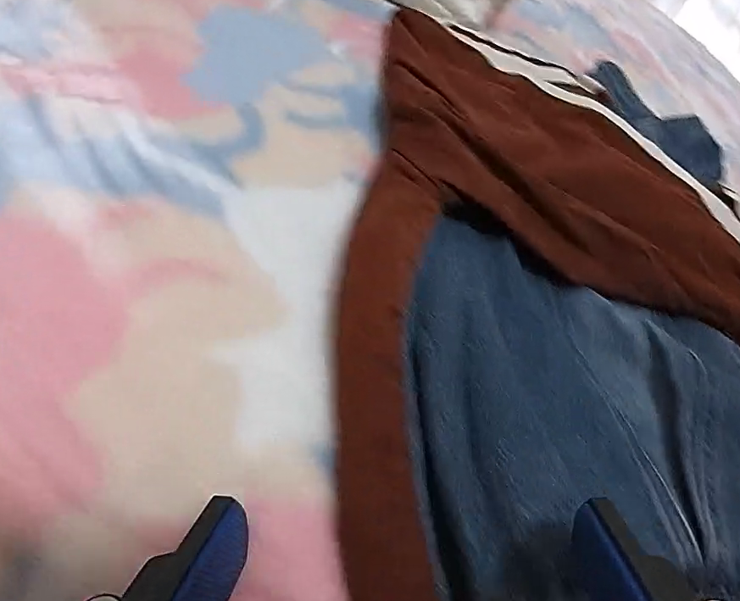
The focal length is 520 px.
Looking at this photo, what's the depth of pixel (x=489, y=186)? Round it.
0.24 metres.

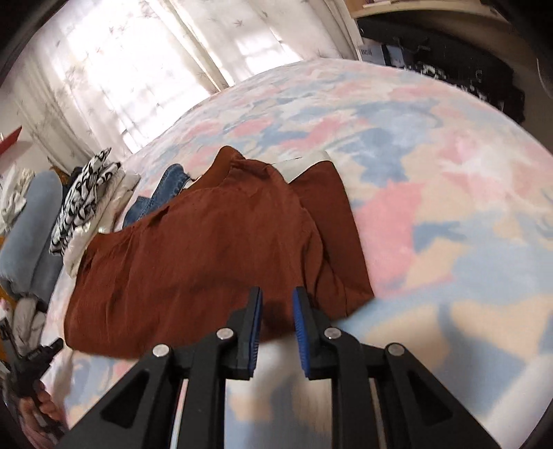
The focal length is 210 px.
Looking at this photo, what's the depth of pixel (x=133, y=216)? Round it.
0.35 metres.

